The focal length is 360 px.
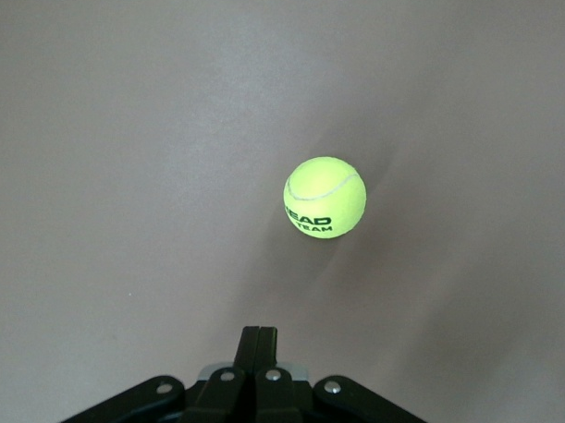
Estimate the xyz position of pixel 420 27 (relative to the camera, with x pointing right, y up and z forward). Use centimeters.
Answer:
(11.7, 15.7, 30.3)

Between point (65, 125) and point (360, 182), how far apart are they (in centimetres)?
25.9

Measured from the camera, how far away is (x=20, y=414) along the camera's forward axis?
347 millimetres

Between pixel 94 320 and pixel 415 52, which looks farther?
pixel 94 320

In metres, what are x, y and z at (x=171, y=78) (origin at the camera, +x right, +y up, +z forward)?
(-0.096, 0.115, 0.307)

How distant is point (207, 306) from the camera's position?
0.334 metres

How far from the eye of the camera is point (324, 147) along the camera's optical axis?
1.038 feet

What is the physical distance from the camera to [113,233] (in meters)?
0.325

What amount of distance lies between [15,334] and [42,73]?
9.58 inches

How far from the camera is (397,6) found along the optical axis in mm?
301

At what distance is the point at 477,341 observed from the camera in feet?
1.118

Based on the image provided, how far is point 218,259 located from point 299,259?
0.242 feet

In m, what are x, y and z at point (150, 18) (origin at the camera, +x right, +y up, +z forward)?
(-0.112, 0.163, 0.301)

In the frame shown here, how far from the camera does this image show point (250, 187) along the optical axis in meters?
0.321

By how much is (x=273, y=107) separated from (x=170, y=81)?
9.1 cm

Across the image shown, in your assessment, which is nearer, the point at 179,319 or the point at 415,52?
the point at 415,52

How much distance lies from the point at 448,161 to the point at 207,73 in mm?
225

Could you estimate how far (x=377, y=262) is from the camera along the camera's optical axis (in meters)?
0.330

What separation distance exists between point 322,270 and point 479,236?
147mm

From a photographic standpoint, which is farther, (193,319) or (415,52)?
(193,319)

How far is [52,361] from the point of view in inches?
13.40
